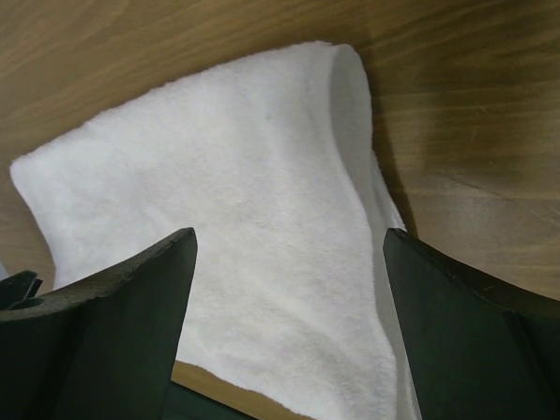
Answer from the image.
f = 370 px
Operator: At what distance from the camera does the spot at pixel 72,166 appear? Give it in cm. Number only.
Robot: 35.0
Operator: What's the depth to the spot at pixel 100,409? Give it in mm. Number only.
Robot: 77
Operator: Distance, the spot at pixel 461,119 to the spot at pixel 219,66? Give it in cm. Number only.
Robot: 13.8
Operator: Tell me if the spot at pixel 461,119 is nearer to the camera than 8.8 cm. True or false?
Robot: False.
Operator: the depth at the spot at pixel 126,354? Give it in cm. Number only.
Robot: 8.6
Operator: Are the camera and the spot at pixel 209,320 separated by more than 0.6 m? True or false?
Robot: False.
